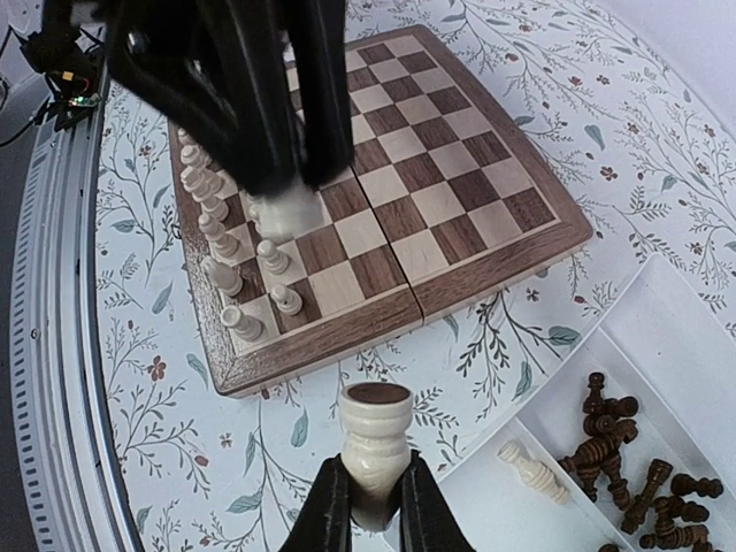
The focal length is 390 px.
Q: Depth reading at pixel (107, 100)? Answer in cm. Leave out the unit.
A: 41.4
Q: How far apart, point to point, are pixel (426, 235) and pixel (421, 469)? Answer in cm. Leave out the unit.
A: 19.4
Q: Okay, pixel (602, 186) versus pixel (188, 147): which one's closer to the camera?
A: pixel (188, 147)
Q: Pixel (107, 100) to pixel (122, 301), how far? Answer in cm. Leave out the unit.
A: 31.9
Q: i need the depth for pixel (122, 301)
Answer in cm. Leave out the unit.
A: 29.2
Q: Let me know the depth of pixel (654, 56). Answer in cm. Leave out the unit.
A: 36.4
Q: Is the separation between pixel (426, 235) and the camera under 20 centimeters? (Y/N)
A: N
